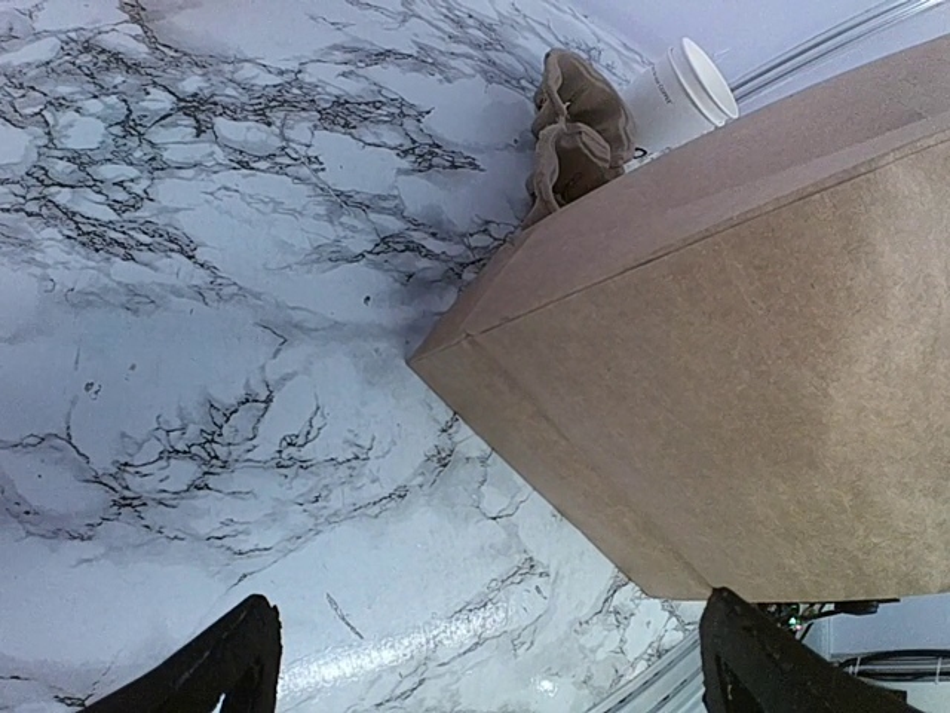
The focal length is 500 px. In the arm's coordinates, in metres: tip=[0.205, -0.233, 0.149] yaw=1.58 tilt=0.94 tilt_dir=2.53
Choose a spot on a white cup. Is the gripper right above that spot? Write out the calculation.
White cup: pixel (680, 100)
Spot straight below the gripper: (293, 560)
Offset right in the image ≈ 0.257 m
Offset up in the image ≈ 0.354 m
Image right, in the arm's axes = (cos(yaw), sin(yaw)) = (cos(1.58), sin(1.58)) = (-0.009, 1.000)
Image up, in the arm's axes = (-sin(yaw), cos(yaw)) = (-1.000, -0.009)
Move = offset right * image right + offset up * image up = 0.257 * (-0.009, 1.000) + 0.354 * (-1.000, -0.009) = (-0.356, 0.254) m
Goal = tip + move = (0.205, -0.233) + (-0.356, 0.254) = (-0.151, 0.021) m
Distance to move = sqrt((-0.356)^2 + 0.254^2) = 0.437 m
Lined up (within 0.02 m)? 0.437 >= 0.02, so no
